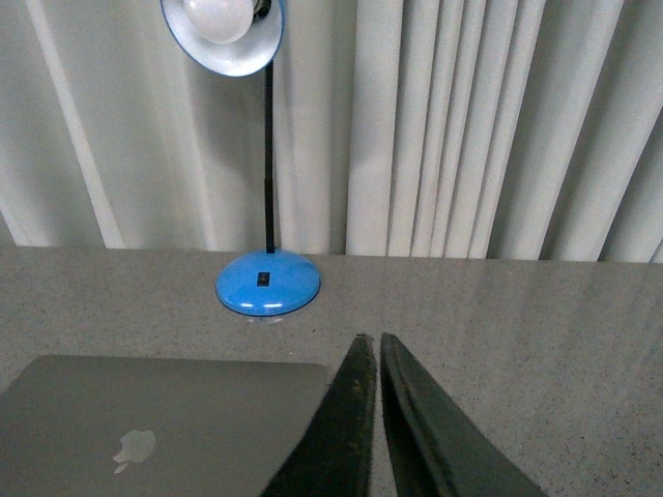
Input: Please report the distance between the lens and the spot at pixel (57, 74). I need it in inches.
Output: The spot at pixel (57, 74) is at a depth of 19.7 in.
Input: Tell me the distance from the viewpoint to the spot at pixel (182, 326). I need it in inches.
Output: The spot at pixel (182, 326) sits 19.6 in from the camera.
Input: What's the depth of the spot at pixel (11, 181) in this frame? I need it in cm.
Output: In this image, the depth of the spot at pixel (11, 181) is roughly 59.7 cm.
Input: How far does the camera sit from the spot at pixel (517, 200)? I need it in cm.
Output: The spot at pixel (517, 200) lies at roughly 61.6 cm from the camera.
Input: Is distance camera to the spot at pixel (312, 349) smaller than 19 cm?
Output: no
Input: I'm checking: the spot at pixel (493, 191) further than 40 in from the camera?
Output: no
